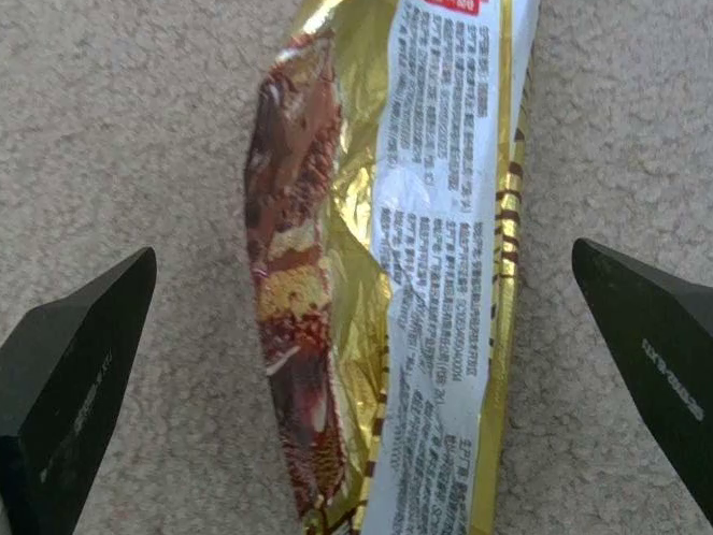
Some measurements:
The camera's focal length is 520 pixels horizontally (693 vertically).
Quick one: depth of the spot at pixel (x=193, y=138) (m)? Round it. Approx. 0.16 m
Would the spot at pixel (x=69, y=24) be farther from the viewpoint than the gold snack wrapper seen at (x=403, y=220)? Yep
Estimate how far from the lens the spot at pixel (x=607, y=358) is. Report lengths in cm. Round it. Approx. 14 cm
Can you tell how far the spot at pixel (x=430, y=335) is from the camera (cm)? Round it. Approx. 13 cm
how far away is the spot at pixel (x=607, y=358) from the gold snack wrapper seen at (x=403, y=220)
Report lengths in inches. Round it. Approx. 2 in
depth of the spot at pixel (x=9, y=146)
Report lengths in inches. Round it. Approx. 6 in
